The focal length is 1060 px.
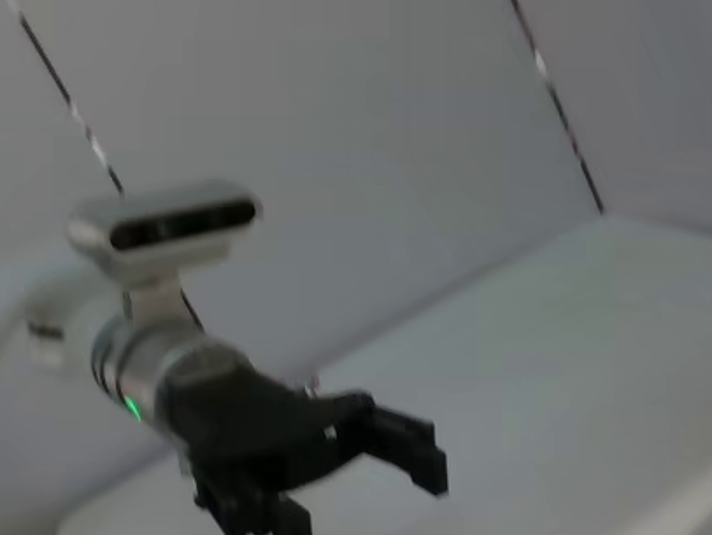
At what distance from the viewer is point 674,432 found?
624 mm

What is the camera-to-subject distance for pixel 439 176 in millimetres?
998

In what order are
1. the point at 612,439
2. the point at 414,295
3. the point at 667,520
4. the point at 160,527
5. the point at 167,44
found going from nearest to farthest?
1. the point at 667,520
2. the point at 612,439
3. the point at 160,527
4. the point at 167,44
5. the point at 414,295

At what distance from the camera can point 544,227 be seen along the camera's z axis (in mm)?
1030

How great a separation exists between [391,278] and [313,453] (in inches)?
21.74

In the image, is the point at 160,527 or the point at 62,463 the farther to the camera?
the point at 62,463

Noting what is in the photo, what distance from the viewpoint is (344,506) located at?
0.702m

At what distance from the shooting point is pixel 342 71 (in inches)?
37.13

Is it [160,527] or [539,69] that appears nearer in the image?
[160,527]

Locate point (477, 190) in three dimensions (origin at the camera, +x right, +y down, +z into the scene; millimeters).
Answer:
(117, -74, 1014)

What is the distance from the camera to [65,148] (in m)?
0.889

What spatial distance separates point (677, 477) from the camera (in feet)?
1.929

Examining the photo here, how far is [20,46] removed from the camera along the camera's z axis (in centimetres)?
85.9

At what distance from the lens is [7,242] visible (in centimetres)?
89.4

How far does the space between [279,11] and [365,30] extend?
0.260 feet

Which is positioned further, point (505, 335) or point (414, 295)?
point (414, 295)

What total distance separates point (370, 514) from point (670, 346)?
22.9cm

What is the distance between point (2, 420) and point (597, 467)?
51.1 centimetres

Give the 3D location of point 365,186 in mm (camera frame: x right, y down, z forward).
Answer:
(9, -75, 978)

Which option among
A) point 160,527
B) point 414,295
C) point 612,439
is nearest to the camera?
point 612,439

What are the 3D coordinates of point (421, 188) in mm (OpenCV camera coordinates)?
(62, -74, 996)

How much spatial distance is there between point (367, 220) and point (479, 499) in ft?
1.292

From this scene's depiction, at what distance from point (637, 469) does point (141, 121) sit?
0.510 m
